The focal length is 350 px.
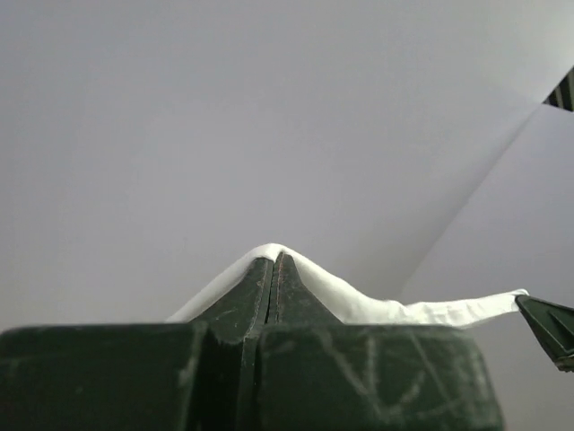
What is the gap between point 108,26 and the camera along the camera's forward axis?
10.42 inches

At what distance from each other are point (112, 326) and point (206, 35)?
1.076 feet

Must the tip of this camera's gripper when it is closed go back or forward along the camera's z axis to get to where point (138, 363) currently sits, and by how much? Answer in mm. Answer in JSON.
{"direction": "back", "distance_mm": 118}

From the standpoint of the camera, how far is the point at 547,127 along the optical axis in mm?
768

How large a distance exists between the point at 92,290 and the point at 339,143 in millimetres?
360

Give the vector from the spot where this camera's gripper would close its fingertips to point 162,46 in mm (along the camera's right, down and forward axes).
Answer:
(-101, -163, 143)

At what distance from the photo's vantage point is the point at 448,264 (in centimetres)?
86.7

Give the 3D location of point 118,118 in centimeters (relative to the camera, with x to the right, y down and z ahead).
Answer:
(-15.0, -9.0, 30.6)

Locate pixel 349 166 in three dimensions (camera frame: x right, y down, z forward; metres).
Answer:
(0.090, -0.081, 0.527)

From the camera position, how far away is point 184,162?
0.37 metres

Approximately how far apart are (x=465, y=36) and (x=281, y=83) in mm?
316

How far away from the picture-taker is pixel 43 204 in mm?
310

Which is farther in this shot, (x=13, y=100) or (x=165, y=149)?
(x=165, y=149)

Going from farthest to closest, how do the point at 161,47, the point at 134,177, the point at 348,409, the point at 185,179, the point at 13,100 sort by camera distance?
the point at 185,179, the point at 134,177, the point at 161,47, the point at 13,100, the point at 348,409

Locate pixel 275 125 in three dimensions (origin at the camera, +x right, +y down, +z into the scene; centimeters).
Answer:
(-1.6, -11.0, 40.6)

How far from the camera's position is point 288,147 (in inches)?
17.23

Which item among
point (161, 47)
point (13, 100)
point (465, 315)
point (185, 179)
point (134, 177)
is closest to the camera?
point (13, 100)

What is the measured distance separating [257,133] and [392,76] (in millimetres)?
209

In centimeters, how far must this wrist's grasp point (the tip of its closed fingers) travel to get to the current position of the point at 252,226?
33.8

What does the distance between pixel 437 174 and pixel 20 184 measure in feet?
2.13

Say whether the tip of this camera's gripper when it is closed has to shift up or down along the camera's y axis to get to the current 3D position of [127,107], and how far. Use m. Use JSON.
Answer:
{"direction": "up", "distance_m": 0.115}

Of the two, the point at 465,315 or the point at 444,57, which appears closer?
the point at 465,315

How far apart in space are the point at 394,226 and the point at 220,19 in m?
0.52

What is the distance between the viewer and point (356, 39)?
1.313ft

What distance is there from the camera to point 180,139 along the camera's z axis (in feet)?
1.15

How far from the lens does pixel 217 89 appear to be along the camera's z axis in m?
0.34

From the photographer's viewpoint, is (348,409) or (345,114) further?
(345,114)
